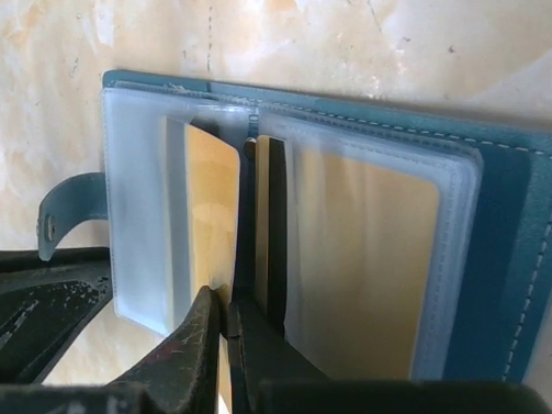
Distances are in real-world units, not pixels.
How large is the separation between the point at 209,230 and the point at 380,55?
0.070m

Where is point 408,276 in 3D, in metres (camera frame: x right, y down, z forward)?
(0.031, 0.016, 0.113)

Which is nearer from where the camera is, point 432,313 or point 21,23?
point 432,313

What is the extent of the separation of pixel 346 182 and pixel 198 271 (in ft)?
0.207

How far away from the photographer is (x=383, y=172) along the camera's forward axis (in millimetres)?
111

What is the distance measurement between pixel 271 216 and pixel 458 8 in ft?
0.217

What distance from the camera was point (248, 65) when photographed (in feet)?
0.443

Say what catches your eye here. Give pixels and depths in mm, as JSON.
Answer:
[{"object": "gold credit card", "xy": [212, 211], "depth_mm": 141}]

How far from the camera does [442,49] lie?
0.329 ft

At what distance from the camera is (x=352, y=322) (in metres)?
0.126

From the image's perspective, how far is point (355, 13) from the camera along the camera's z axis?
11.1 cm

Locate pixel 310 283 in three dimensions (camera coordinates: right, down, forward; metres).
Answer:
(0.009, 0.021, 0.132)

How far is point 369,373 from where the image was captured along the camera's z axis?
127mm

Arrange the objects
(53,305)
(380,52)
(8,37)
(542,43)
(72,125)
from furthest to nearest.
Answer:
(8,37) → (72,125) → (53,305) → (380,52) → (542,43)

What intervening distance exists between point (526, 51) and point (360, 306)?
0.068 m

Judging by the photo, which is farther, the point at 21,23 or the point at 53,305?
the point at 21,23

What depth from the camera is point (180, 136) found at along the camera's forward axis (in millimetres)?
153

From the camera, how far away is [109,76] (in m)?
0.182
